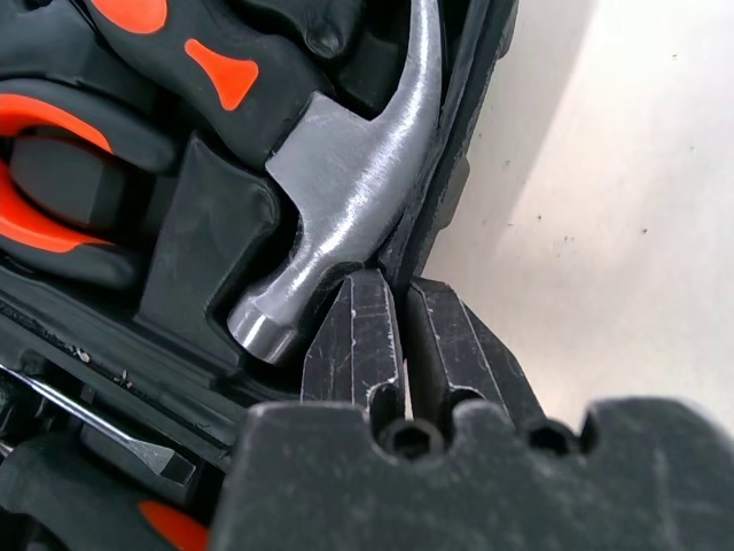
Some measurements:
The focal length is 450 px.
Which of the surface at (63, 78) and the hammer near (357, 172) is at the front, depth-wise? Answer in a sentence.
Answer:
The closer one is the hammer near (357, 172).
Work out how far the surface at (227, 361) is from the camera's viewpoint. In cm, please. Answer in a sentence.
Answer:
The depth is 12 cm.
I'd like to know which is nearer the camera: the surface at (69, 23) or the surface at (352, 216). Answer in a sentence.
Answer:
I'd say the surface at (352, 216).
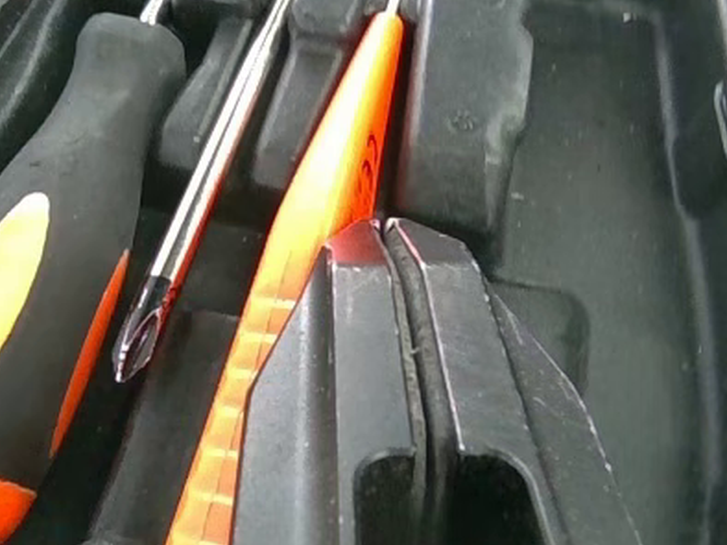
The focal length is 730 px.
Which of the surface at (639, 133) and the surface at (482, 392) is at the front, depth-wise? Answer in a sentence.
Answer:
The closer one is the surface at (482, 392).
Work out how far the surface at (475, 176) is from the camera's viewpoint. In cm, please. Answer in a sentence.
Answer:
The depth is 11 cm.
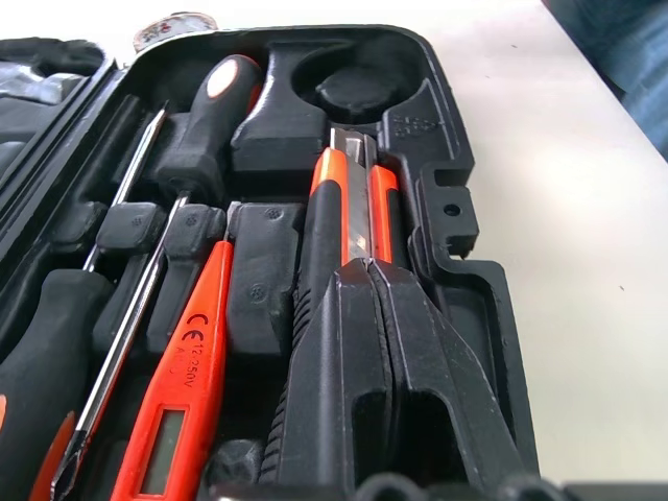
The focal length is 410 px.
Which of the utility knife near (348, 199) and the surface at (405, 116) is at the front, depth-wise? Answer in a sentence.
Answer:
The closer one is the utility knife near (348, 199).
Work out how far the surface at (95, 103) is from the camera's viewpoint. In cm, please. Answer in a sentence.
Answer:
The depth is 17 cm.
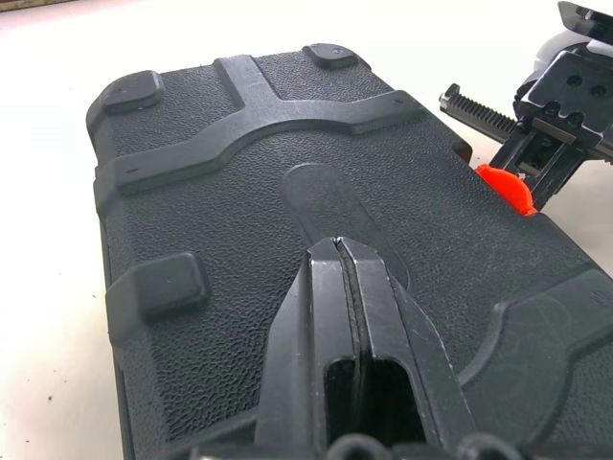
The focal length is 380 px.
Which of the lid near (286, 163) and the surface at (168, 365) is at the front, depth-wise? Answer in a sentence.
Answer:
The closer one is the surface at (168, 365).
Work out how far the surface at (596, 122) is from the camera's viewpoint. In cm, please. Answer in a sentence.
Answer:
The depth is 15 cm.
